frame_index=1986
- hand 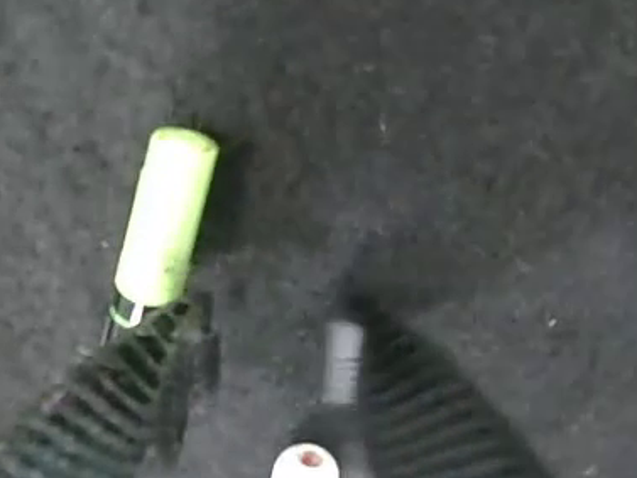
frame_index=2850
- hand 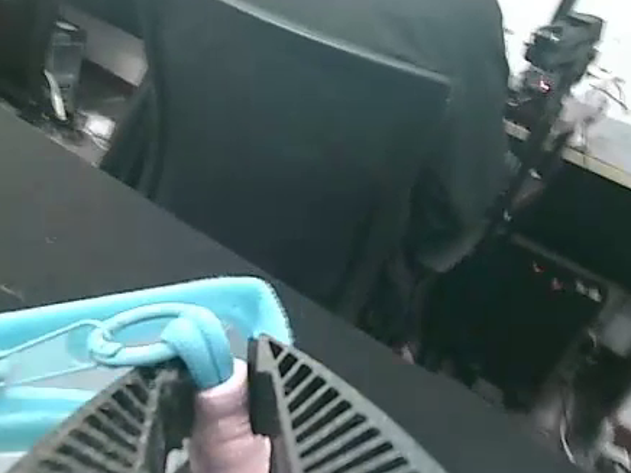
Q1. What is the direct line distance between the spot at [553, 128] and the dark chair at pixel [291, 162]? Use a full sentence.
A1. The Euclidean distance from the spot at [553, 128] to the dark chair at pixel [291, 162] measures 70.7 centimeters.

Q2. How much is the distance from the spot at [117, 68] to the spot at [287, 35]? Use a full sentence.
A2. The real-world distance between the spot at [117, 68] and the spot at [287, 35] is approximately 197.4 centimeters.

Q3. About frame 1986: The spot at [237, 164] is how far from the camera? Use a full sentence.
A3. The camera is separated from the spot at [237, 164] by 11.7 centimeters.

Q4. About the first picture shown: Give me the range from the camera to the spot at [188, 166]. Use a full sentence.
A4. Seen from the camera, the spot at [188, 166] lies at a depth of 10.9 centimeters.

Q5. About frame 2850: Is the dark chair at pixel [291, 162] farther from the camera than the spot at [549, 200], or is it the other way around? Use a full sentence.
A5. Of the two, the dark chair at pixel [291, 162] and the spot at [549, 200], the farther is the spot at [549, 200].

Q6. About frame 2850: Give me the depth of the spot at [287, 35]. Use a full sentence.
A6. The photo places the spot at [287, 35] at a depth of 74.6 centimeters.

